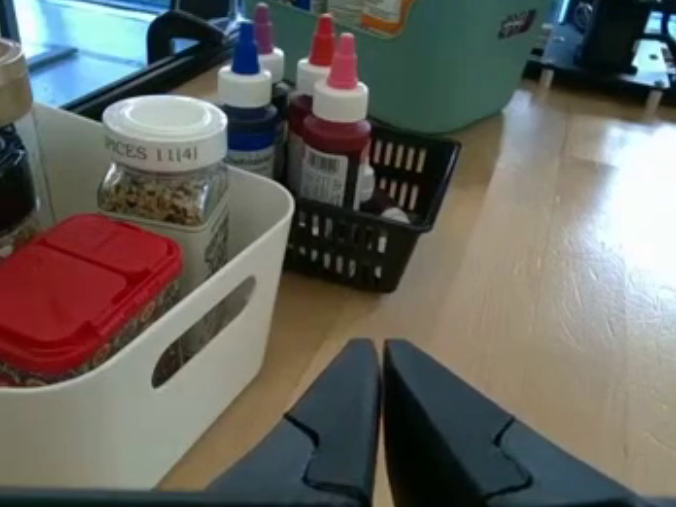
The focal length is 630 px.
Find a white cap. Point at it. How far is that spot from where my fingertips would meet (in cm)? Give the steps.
Where the fingertips would meet: pixel (375, 366), depth ≈ 11.0 cm
White cap: pixel (166, 136), depth ≈ 21.5 cm
Forward = object depth − fingertip depth = 21.5 − 11.0 = 10.5 cm
Right of the fingertips ≈ -6.2 cm
Down from the fingertips ≈ -6.0 cm
Distance = √(forward² + right² + down²) = √(10.5² + (-6.2)² + (-6.0)²) = 13.6 cm
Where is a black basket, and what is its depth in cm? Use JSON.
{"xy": [352, 247], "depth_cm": 32.8}
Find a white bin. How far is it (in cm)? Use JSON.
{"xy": [98, 432], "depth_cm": 18.4}
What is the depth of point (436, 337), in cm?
30.5
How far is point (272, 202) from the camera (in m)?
0.256
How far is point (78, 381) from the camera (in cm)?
16.7
